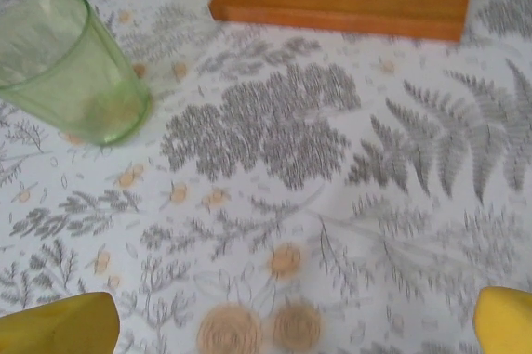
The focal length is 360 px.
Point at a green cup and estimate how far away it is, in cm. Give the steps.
Position in the image: (60, 68)
Edges: (17, 106), (114, 40)
Span in the image = sqrt((114 - 17)^2 + (106 - 40)^2) = 117 px
Real span: about 7.2 cm
Distance = focal length * real span / span in the image = 360 * 7.2 / 117 = 22.2 cm
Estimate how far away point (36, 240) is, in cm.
26.8
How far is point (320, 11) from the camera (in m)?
0.290
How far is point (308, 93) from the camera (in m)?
0.279
